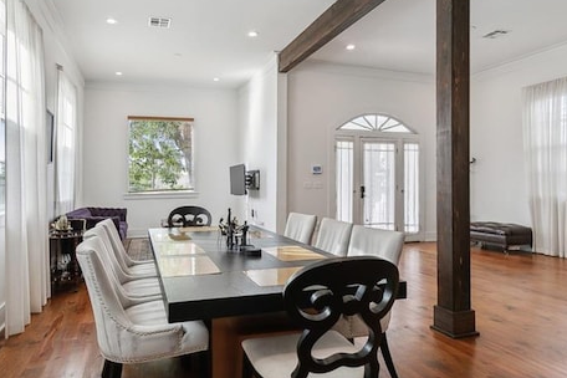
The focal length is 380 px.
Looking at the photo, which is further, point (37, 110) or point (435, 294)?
point (435, 294)

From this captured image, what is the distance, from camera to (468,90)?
9.93ft

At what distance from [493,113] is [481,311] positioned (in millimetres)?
4957

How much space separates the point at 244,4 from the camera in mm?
4241

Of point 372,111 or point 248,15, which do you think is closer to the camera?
point 248,15

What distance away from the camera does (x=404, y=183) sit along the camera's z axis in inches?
297

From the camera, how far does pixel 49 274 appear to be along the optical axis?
141 inches

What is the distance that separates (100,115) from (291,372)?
733 centimetres

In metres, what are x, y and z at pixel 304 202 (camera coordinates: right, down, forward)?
(0.33, 0.21, 6.61)

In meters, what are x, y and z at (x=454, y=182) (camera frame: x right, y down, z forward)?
(1.27, -0.06, 3.00)

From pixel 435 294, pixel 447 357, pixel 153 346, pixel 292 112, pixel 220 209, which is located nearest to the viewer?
pixel 153 346

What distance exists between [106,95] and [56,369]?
6405 mm

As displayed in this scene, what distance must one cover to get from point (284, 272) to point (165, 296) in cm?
67

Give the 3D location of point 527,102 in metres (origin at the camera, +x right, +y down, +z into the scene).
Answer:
(4.06, -1.47, 6.73)

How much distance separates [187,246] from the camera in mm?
2744

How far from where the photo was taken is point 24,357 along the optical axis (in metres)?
2.45

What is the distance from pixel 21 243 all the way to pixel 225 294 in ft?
7.10

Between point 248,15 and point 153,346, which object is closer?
point 153,346

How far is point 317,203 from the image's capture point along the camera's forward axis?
22.0 ft

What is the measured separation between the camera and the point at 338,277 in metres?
1.37

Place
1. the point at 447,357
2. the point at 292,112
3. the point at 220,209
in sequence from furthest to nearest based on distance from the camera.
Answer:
the point at 220,209 → the point at 292,112 → the point at 447,357

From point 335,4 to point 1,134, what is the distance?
3.68 metres

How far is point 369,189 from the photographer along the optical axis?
729 centimetres
